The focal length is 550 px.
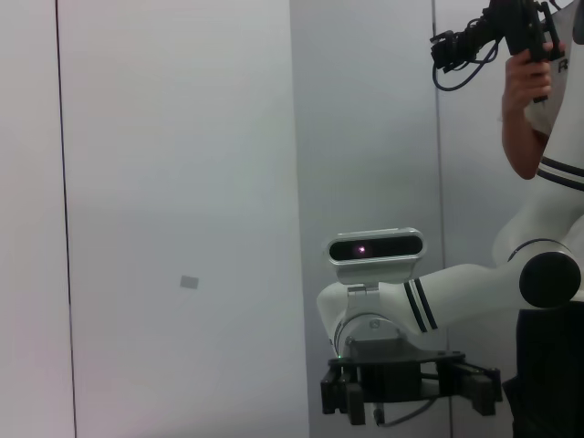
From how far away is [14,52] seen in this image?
0.749 meters

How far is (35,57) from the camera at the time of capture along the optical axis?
789 millimetres

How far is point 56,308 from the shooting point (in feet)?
2.606

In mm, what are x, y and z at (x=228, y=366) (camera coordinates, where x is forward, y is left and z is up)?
(869, 89, -226)

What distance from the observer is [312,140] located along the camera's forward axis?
132.4 cm

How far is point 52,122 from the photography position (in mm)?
812

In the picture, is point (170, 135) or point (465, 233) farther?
point (465, 233)

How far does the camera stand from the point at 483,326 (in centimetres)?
135.6

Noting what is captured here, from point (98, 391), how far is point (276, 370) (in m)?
0.269

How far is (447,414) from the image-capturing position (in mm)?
1365

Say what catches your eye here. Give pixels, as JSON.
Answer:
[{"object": "person", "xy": [538, 101]}]

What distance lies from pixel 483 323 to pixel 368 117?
0.572m

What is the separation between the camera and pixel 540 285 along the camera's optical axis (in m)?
0.668

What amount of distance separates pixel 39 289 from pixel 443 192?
0.947 metres

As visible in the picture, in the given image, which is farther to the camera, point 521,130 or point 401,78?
point 401,78

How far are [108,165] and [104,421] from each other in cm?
37.9

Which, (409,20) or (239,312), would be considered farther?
(409,20)

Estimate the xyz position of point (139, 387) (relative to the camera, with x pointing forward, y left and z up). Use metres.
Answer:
(0.839, 0.220, -0.249)
